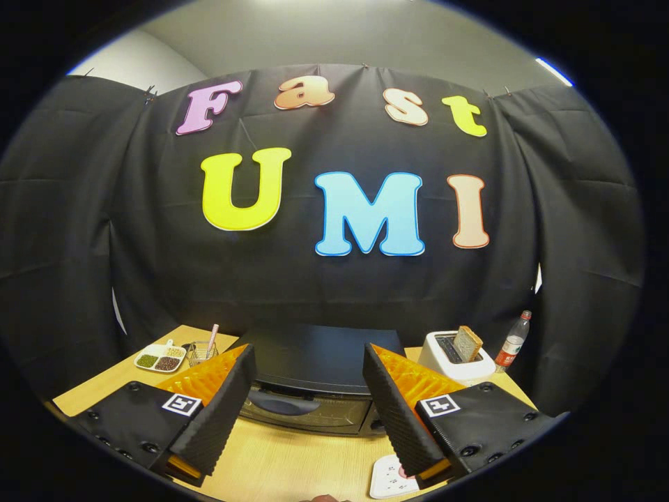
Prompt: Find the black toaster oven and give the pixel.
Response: column 310, row 379

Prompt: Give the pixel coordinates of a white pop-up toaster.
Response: column 453, row 355

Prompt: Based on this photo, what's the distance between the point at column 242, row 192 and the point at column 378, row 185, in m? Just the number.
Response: 0.431

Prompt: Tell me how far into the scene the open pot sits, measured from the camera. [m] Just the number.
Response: can't see any open pot

